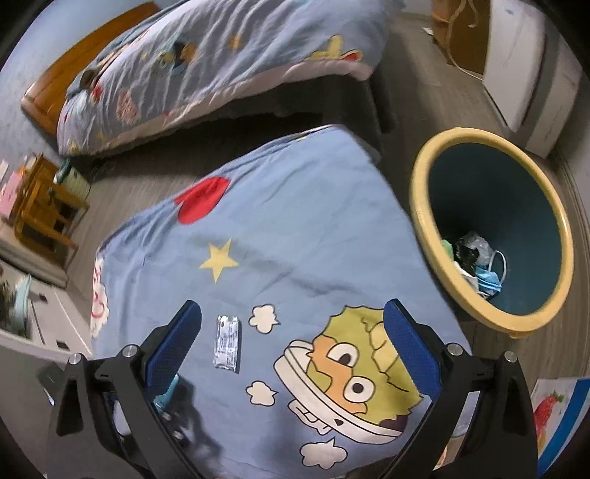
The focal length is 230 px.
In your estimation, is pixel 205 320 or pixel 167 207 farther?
pixel 167 207

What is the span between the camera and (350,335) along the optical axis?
0.188 meters

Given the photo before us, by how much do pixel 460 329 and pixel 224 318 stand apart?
238 millimetres

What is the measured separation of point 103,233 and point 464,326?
3.836ft

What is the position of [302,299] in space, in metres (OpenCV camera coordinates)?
(0.010, 0.055, 0.213)

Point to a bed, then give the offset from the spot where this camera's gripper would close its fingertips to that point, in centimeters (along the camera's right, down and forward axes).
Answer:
(221, 63), offset (-14.7, -40.8, 21.8)

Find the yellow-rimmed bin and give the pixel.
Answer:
(489,224)

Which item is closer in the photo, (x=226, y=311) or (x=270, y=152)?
(x=226, y=311)

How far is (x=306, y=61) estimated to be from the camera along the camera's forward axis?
0.788 feet

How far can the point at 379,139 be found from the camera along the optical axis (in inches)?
17.56

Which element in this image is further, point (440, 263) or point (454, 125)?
point (454, 125)

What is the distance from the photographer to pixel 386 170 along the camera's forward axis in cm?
51.8

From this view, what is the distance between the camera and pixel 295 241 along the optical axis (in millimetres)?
238

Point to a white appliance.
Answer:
(524, 65)

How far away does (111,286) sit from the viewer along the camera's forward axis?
0.284 metres

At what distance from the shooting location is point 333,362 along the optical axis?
0.181 meters

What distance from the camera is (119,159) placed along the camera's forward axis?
0.983 meters

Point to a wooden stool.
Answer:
(44, 206)

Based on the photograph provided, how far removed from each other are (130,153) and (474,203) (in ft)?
4.707

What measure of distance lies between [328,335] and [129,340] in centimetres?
27.5

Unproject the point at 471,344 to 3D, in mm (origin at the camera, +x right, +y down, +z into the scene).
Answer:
(358, 206, 312)
